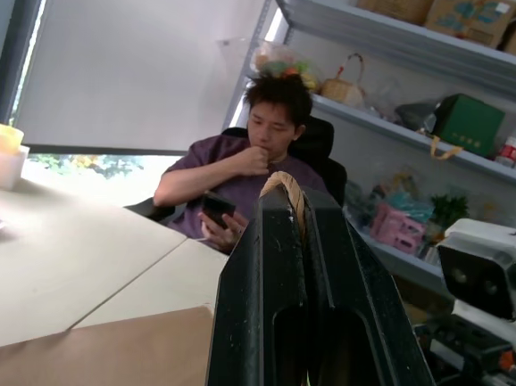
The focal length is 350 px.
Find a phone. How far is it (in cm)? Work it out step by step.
Position in the image: (216, 206)
Endpoints: (202, 202), (228, 215)
Size in pixels = √((228 − 202)² + (215 − 202)²) = 29 px
Actual size ≈ 7.3 cm
Distance = focal length × actual size / size in pixels = 350 × 7.3 / 29 = 88.1 cm
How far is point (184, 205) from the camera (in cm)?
107.8
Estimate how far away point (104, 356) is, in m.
0.319
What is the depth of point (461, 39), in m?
1.345
